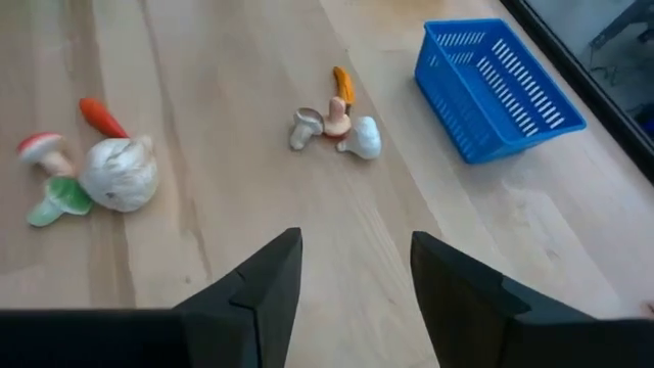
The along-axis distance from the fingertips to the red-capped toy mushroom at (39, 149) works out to 11cm.
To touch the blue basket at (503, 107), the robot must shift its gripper 19cm to the right, 1cm up and 29cm forward.
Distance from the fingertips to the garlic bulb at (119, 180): 17cm.
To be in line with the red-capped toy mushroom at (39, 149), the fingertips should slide 20cm to the left.
